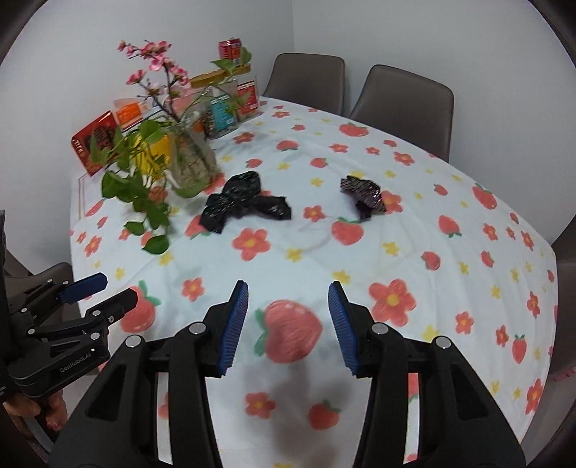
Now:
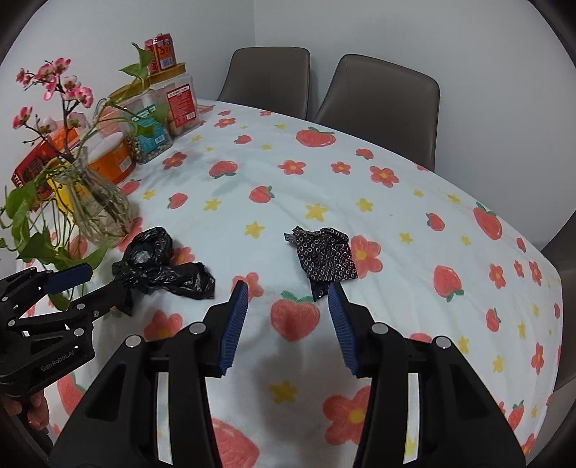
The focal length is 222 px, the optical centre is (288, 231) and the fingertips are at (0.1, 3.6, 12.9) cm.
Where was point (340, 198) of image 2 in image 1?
[373, 169]
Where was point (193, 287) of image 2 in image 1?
[277, 212]
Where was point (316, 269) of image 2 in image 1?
[363, 197]
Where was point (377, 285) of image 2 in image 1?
[400, 220]
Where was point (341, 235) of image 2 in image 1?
[375, 185]
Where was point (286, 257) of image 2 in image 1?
[340, 198]
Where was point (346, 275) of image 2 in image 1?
[379, 209]
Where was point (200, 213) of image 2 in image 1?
[275, 171]
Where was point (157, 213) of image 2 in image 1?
[237, 170]
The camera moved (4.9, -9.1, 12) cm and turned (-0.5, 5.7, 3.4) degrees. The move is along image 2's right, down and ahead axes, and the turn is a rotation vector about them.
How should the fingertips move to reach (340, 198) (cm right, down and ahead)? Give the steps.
In image 1: (373, 169)
Lens distortion: too large to triangulate
Depth by eye ≈ 30.5 cm
Right of the camera ≈ 7.3 cm
Down from the camera ≈ -4.6 cm
Offset = (right, down, depth) - fingertips = (7.3, -4.6, 30.5) - (0.1, 3.6, 12.9) = (7.2, -8.2, 17.6) cm
Between the fingers? no
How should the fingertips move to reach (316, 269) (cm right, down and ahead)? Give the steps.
In image 1: (363, 197)
Lens distortion: small
Without the rotation = (363, 197) rotated by (0.5, -5.7, -3.4) degrees = (337, 192)
Disparity in y = 192 - 269 = -77 px
Pixels from centre = 192 - 231 = -39 px
Depth = (focal length * move down - pixels from centre * move ahead) / disparity = (222 * (-9.1) - (-39) * 12) / (-77) = (-2020.2 - (-468)) / (-77) = -1552.2 / (-77) = 20.2 cm
Right of the camera = (x - centre x) * depth / focal length = (316 - 288) * 20.2 / 222 = 2.5 cm
Down from the camera = (y - centre y) * depth / focal length = (269 - 231) * 20.2 / 222 = 3.5 cm
Offset = (right, down, depth) - fingertips = (2.5, 3.5, 20.2) - (0.1, 3.6, 12.9) = (2.4, -0.1, 7.3) cm
Between the fingers? no
